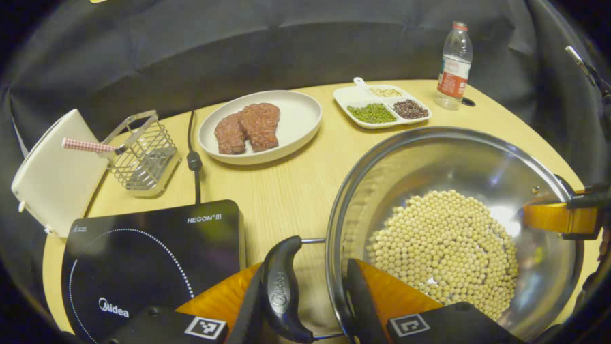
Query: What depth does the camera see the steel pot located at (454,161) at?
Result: 21.1 centimeters
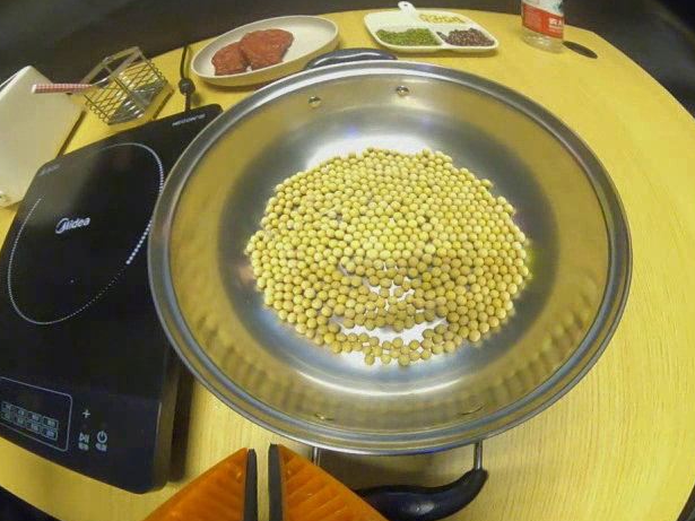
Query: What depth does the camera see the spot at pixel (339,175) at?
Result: 25.0 centimeters
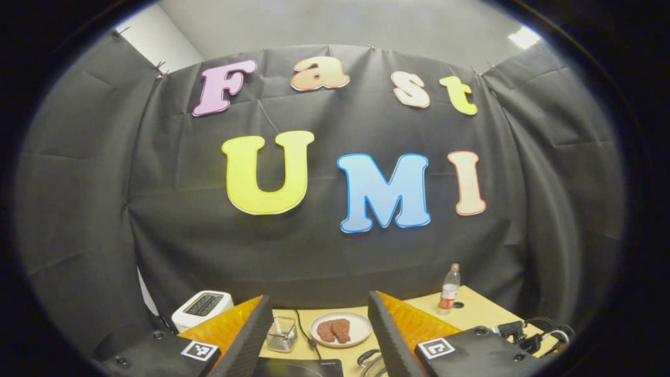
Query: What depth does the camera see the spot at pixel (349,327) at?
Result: 55.7 centimeters
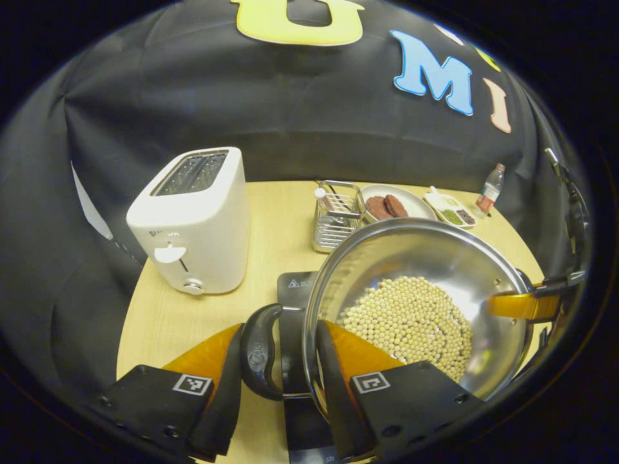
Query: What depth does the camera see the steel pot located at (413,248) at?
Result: 24.4 centimeters
